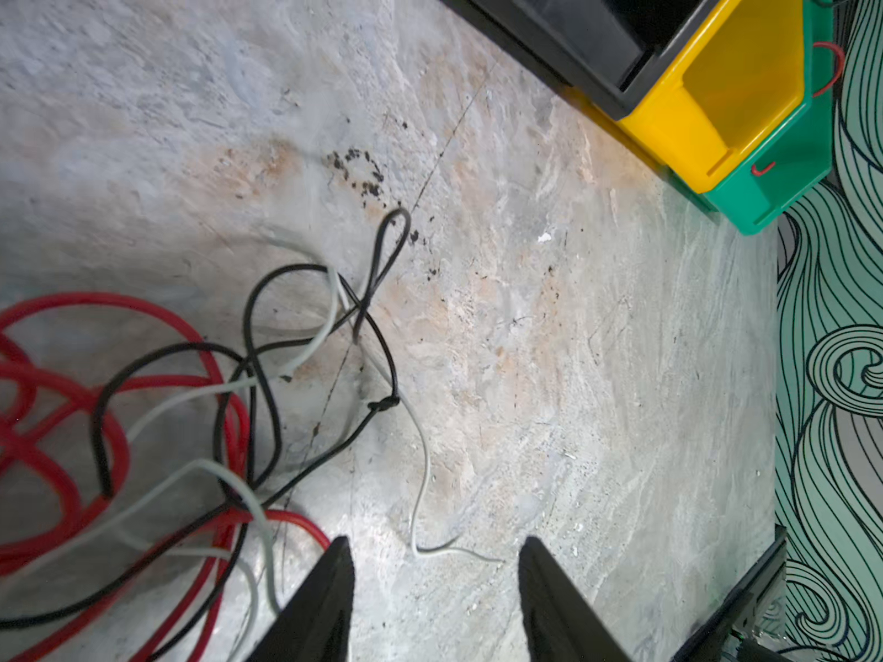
How far off are the gripper fingertips from the yellow bin at (739, 86)? Tell me briefly. About 32.9 cm.
